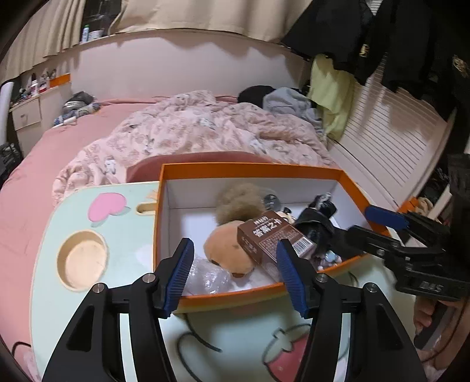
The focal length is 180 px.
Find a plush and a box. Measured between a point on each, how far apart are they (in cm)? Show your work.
Plush: pixel (222, 249), depth ≈ 15.4 cm
Box: pixel (258, 236), depth ≈ 13.8 cm
Difference across the image ≈ 3.3 cm
Depth difference = 15.4 − 13.8 = 1.6 cm
Straight-line distance = √(difference across the image² + depth difference²) = √(3.3² + 1.6²) = 3.7 cm
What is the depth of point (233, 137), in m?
0.592
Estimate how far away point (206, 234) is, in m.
0.197
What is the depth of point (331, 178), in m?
0.230
